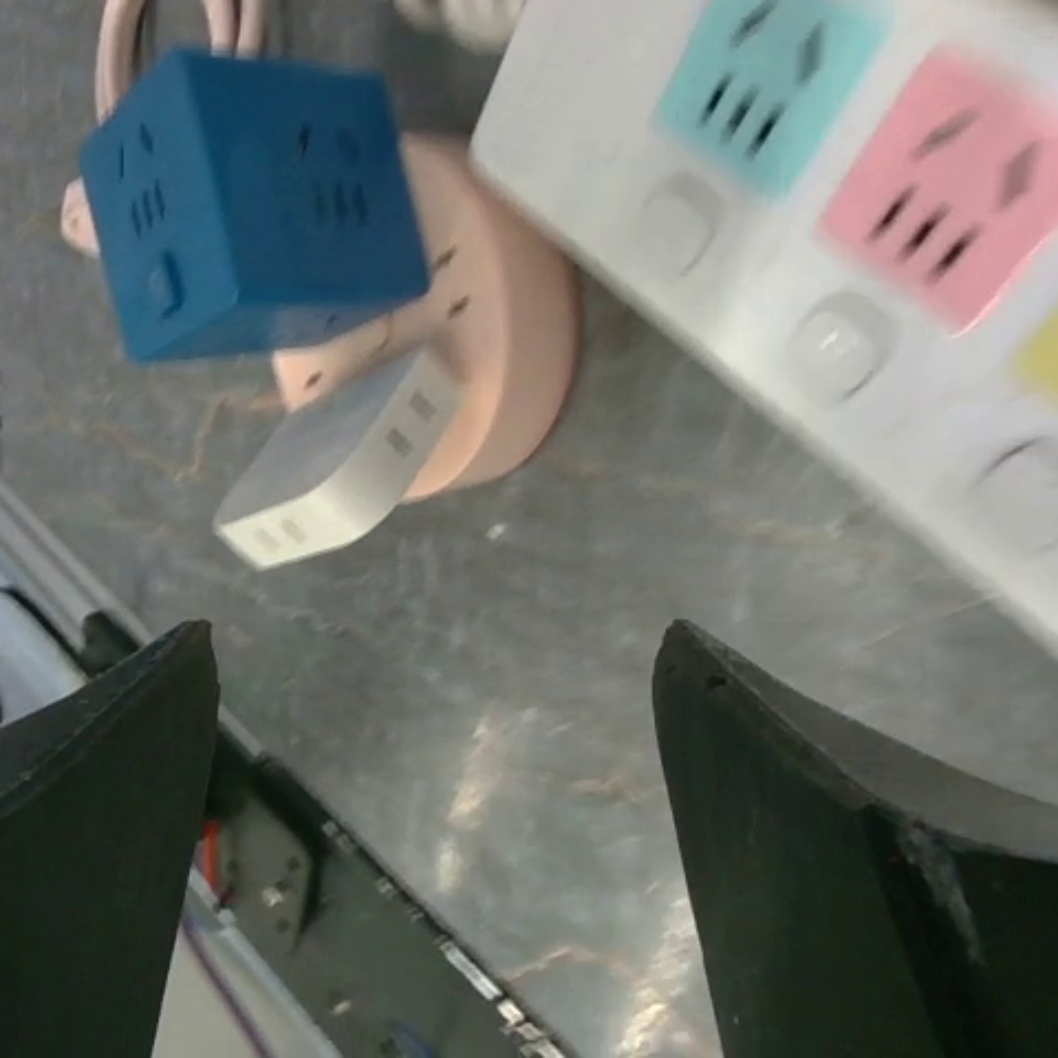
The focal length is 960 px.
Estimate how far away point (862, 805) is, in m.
0.078
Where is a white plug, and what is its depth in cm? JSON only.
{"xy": [322, 486], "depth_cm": 21.5}
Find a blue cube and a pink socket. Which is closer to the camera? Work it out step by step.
Blue cube: pixel (239, 159), depth ~ 21.0 cm
Pink socket: pixel (977, 166), depth ~ 15.3 cm
Depths: 15.3 < 21.0
Closer: pink socket
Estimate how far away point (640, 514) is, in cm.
25.2
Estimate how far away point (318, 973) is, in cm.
42.2
